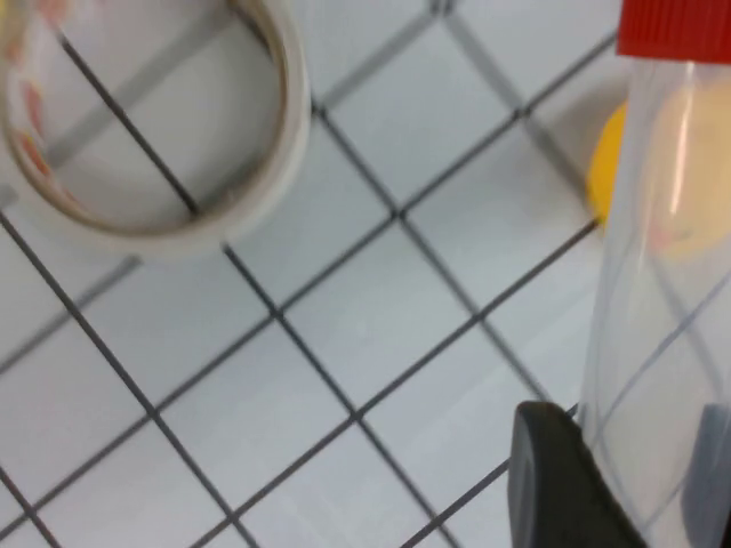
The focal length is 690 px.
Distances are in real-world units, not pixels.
Going straight from point [423, 293] to point [378, 85] covers 0.07 metres.
The distance between the lens and point [423, 293] is 0.22 metres.
The camera sees point [302, 61] at a depth of 0.21 metres.
